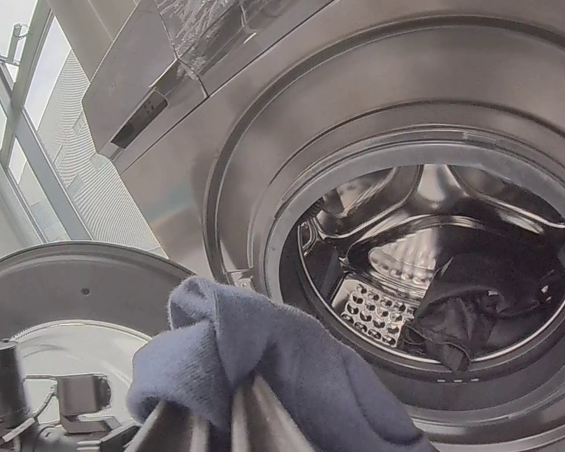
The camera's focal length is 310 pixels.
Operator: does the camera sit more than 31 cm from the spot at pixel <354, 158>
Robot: no
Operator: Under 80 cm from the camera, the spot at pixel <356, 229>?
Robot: yes
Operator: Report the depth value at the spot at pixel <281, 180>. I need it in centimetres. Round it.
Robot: 26 cm
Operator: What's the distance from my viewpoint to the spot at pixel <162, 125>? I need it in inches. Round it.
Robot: 11 in
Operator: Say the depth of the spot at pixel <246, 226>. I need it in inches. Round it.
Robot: 12 in
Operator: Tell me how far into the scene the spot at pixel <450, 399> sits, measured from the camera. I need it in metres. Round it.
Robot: 0.31 m
